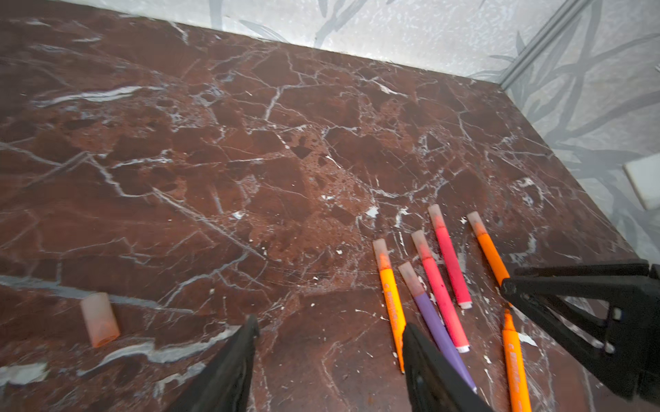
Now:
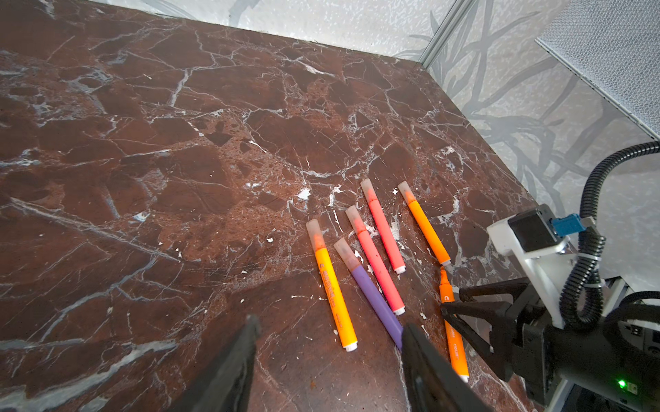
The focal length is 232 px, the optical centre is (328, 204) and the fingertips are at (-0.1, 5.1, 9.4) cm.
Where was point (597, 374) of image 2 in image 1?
out of view
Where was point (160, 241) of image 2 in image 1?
[251, 239]
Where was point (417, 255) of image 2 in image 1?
[484, 293]
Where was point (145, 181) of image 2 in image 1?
[243, 185]
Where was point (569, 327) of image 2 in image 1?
out of view
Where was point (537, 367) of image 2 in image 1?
out of view
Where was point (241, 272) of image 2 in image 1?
[313, 278]
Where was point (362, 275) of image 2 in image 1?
[425, 303]
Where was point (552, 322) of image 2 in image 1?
out of view
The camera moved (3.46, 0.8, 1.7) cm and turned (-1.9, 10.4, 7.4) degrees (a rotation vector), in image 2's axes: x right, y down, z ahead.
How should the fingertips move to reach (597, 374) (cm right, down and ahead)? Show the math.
In image 1: out of view, so can't triangulate
Depth ≈ 17.3 cm
Right of the camera ≈ 20.1 cm
Down from the camera ≈ 11.8 cm
From the fingertips = (right, down, depth) − fingertips = (20.1, 11.8, 17.3) − (-0.1, 5.1, 9.4) = (20.2, 6.7, 7.9) cm
Between the fingers? no
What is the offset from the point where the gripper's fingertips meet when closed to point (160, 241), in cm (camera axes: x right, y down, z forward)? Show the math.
In image 1: (251, 239)
Lens distortion: small
Corrected for the turn = (251, 239) rotated by (1.9, -10.4, -7.4) degrees = (207, 247)
Parallax in x = 207 − 160 = 47 px
Pixels from centre = 207 − 328 = -121 px
Depth = (focal length × move right − pixels from centre × move ahead) / parallax = (232 × 3.46 − (-121) × 1.7) / 47 = (802.72 − (-205.7)) / 47 = 1008.42 / 47 = 21.5 cm
Right of the camera ≈ -15.6 cm
Down from the camera ≈ 3.2 cm
From the fingertips = (right, down, depth) − fingertips = (-15.6, 3.2, 21.5) − (-0.1, 5.1, 9.4) = (-15.5, -1.9, 12.1) cm
Between the fingers? no
